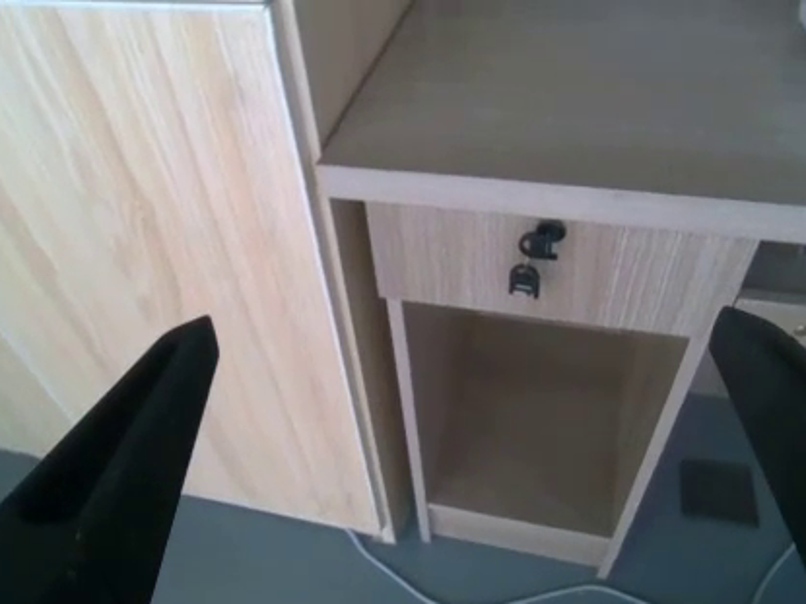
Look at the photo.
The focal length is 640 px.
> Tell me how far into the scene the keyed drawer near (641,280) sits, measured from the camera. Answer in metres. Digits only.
0.476
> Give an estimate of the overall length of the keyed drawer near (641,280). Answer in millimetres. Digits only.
274
